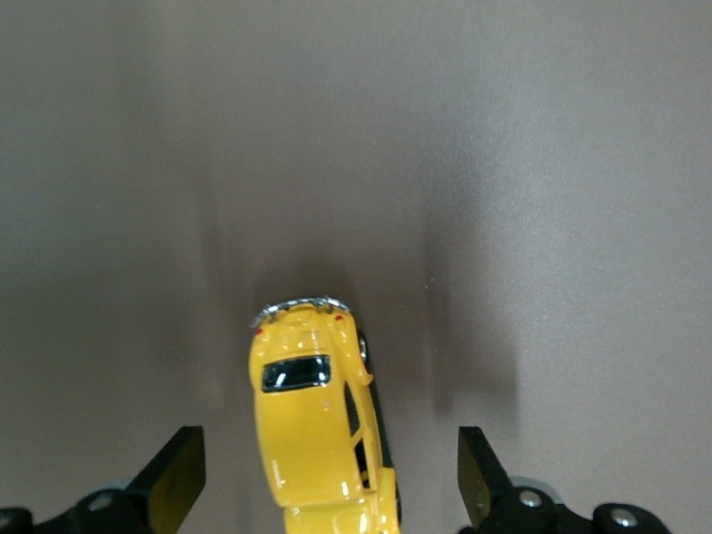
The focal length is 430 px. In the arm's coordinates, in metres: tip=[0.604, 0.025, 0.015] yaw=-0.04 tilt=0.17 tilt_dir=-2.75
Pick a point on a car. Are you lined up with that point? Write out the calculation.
Car: pixel (319, 428)
Where the gripper would land: (332, 434)
Gap right in the picture ≈ 0.002 m
Gap up in the picture ≈ 0.017 m
Picture right, in the arm's axes = (cos(yaw), sin(yaw)) = (cos(-0.04), sin(-0.04)) = (0.999, -0.040)
Picture up, in the arm's axes = (-sin(yaw), cos(yaw)) = (0.040, 0.999)
Move = gap right × picture right + gap up × picture up = 0.002 × (0.999, -0.040) + 0.017 × (0.040, 0.999) = (0.003, 0.017) m
New position = tip + move = (0.604, 0.025) + (0.003, 0.017) = (0.607, 0.042) m
Length of the move = √(0.003² + 0.017²) = 0.017 m
Lined up (within 0.02 m)? 0.017 < 0.02, so yes
